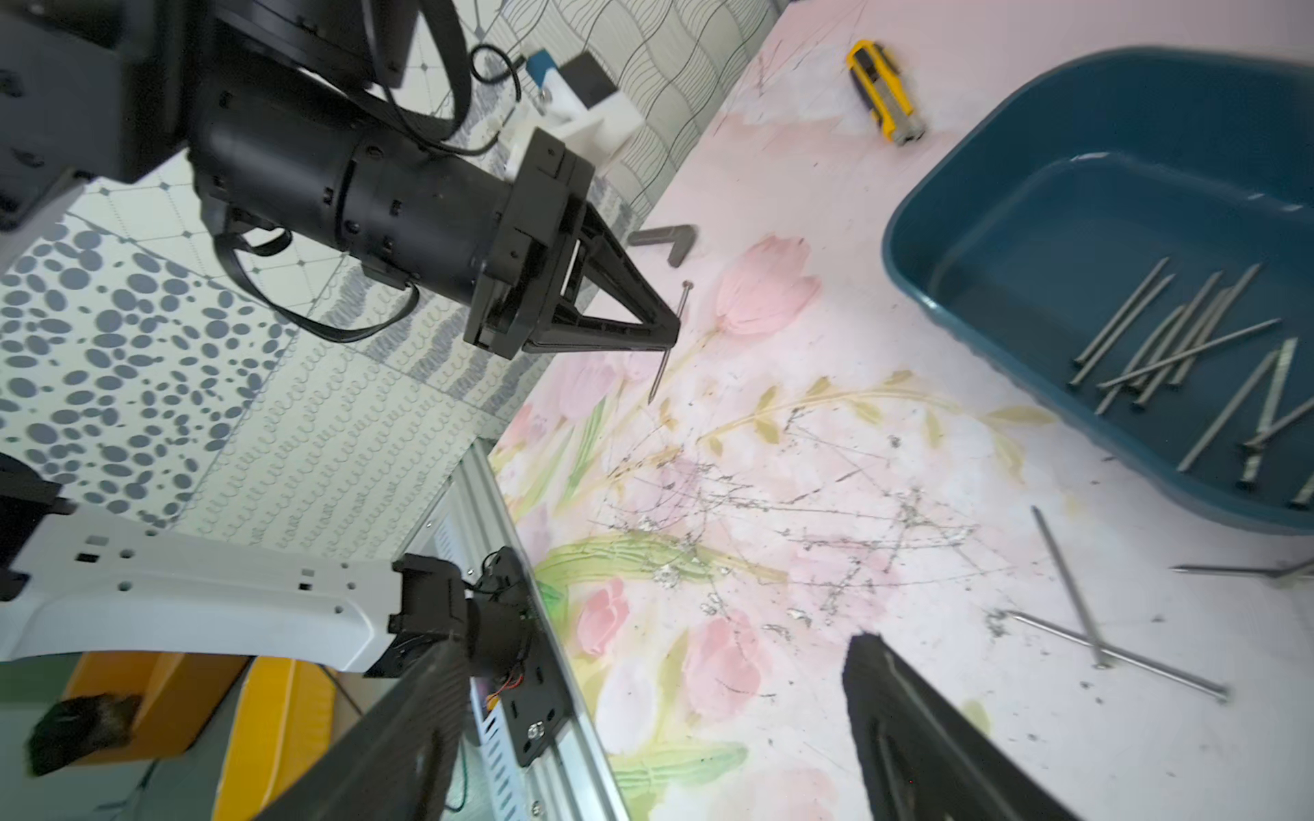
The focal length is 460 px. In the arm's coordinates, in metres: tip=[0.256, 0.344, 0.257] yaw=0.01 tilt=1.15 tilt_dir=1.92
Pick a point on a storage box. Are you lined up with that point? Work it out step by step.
Storage box: at (995, 206)
Spot straight below the gripper: (910, 703)
Error right in the picture ≈ 0.135 m
Error up in the picture ≈ 0.274 m
Picture right, in the arm's axes = (cos(yaw), sin(yaw)) = (cos(0.01), sin(0.01)) = (1.000, 0.010)
Picture up, in the arm's axes = (-sin(yaw), cos(yaw)) = (-0.010, 1.000)
Move = error right × picture right + error up × picture up = 0.135 × (1.000, 0.010) + 0.274 × (-0.010, 1.000) = (0.132, 0.275) m
Goal = tip + move = (0.256, 0.344) + (0.132, 0.275) = (0.388, 0.619) m
Length of the move = √(0.132² + 0.275²) = 0.305 m
Lined up (within 0.02 m)? 0.305 ≥ 0.02, so no
